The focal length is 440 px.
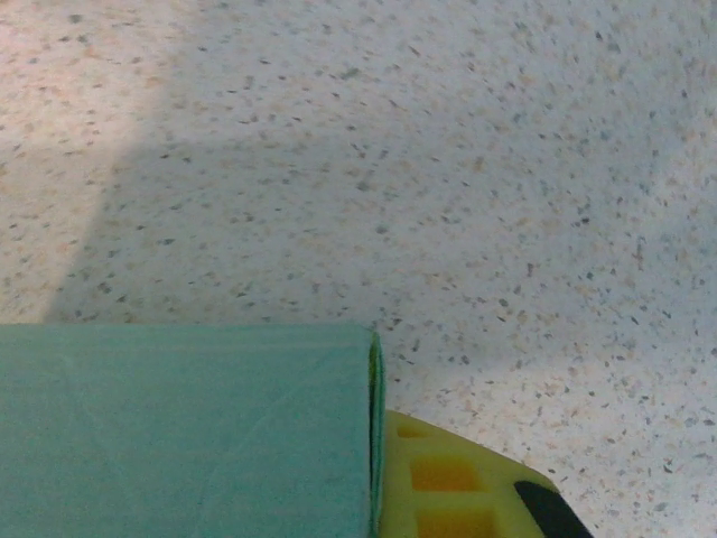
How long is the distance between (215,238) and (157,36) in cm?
8.3

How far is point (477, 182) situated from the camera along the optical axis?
0.162 m

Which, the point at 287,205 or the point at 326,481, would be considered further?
the point at 287,205

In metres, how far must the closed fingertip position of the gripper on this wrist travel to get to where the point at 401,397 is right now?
0.063

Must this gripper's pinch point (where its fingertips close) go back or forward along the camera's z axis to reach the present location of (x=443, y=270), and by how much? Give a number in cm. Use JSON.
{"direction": "forward", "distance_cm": 6.5}

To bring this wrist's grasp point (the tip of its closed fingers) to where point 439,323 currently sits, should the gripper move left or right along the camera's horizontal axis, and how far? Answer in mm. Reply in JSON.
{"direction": "right", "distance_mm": 27}

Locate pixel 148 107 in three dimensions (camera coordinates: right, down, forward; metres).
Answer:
(-0.080, -0.063, 0.165)

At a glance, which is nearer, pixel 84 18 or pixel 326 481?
pixel 326 481

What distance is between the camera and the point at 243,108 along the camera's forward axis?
16.5 centimetres

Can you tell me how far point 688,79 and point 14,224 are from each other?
10.22 inches

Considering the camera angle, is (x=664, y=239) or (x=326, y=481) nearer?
(x=326, y=481)

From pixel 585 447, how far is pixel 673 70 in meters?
0.146

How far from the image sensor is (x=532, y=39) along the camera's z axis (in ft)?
0.549

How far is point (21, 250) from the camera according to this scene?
0.522ft

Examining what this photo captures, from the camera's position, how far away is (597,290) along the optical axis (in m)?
0.158

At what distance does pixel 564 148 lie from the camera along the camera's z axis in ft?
0.535

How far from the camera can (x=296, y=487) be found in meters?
0.062

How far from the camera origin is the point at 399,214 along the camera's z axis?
16.1 cm

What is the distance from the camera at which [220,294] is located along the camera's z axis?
0.158 metres

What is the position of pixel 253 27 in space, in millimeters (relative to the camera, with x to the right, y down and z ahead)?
(-41, -95, 168)

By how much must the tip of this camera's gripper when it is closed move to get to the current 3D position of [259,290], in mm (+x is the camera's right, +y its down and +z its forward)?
(-38, -28, 65)

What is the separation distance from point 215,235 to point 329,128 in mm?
58

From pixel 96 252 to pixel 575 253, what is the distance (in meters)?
0.175

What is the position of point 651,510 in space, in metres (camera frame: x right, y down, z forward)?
(0.101, 0.082, 0.150)

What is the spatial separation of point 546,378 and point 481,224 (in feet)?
0.195
